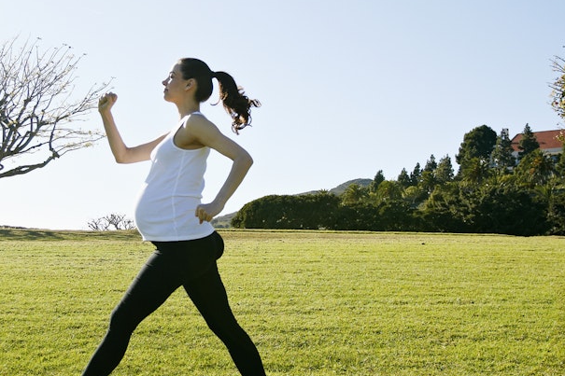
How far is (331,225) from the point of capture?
34.8 metres

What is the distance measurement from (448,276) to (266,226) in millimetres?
23529

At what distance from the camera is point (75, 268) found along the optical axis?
11531 millimetres

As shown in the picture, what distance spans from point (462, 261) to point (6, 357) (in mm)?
9576

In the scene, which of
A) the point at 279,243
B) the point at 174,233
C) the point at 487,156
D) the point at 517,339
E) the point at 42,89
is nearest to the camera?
the point at 174,233

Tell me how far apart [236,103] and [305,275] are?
651 centimetres

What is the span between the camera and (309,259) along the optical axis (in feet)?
43.6

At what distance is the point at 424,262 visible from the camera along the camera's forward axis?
41.8ft

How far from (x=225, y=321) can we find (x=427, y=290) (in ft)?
18.9

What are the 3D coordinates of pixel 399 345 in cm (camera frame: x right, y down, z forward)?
(105, 147, 633)

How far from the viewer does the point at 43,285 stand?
367 inches

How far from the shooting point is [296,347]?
20.2ft

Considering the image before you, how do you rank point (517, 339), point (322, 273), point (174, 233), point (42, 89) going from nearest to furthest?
1. point (174, 233)
2. point (517, 339)
3. point (322, 273)
4. point (42, 89)

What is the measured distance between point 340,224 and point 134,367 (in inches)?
1179

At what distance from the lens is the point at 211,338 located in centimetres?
631

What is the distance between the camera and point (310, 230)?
27.7 metres

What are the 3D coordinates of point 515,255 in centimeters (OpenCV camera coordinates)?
(483, 140, 1448)

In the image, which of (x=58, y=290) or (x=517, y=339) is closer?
(x=517, y=339)

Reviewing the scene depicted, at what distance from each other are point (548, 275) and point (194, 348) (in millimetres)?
7280

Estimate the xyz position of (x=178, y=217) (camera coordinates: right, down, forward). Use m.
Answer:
(-0.66, 0.18, 3.99)

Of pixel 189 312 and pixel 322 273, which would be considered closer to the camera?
pixel 189 312

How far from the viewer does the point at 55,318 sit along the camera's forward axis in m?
6.97

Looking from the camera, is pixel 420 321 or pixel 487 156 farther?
pixel 487 156
